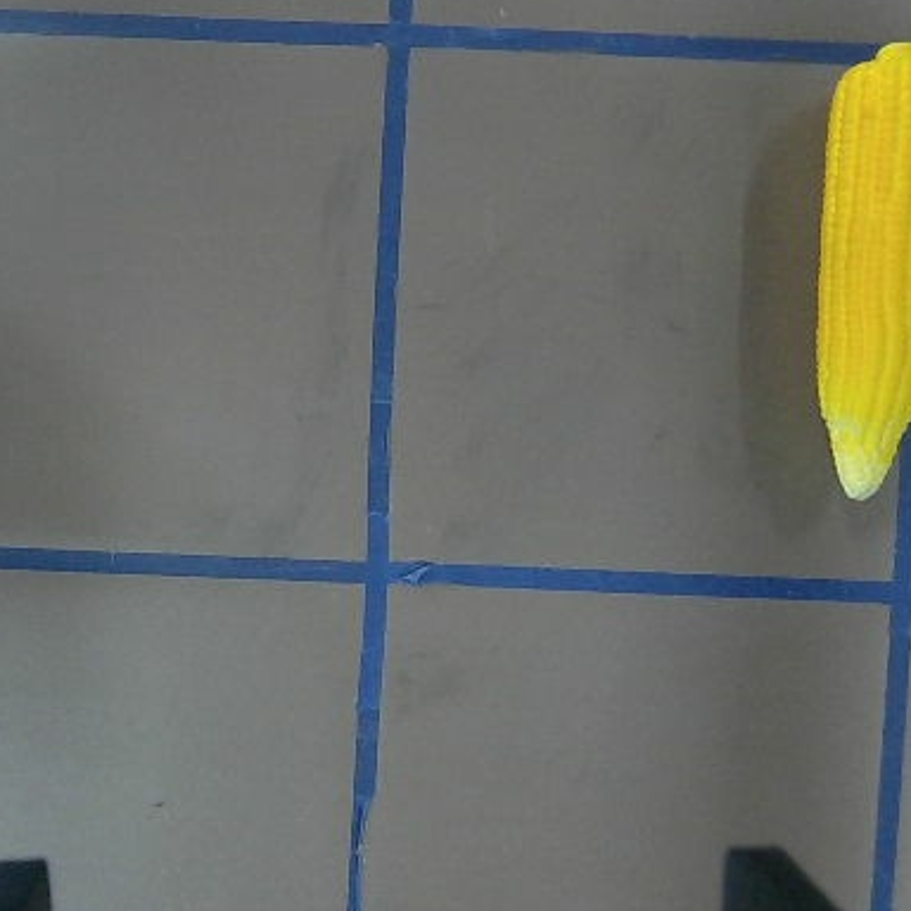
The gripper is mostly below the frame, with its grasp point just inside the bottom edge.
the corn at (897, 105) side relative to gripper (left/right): Right
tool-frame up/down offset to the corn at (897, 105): 17.9 centimetres up
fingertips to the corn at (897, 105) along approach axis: 30.3 centimetres
